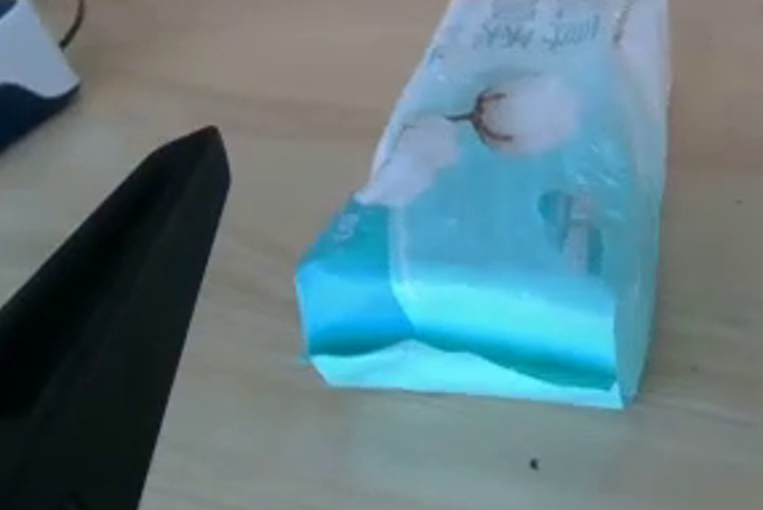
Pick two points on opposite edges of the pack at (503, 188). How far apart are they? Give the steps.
True size: about 10.3 cm
Opposite edges: (368, 178), (661, 200)
Size in pixels = sqrt((661 - 368)^2 + (200 - 178)^2) = 294 px
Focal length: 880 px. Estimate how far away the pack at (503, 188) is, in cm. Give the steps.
Depth = focal length * true size / size in pixels = 880 * 10.3 / 294 = 30.8 cm
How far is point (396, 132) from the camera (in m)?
0.329
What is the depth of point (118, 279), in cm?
8.9
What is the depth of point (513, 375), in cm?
27.7
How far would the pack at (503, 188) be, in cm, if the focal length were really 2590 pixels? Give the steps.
Depth = focal length * true size / size in pixels = 2590 * 10.3 / 294 = 90.7 cm
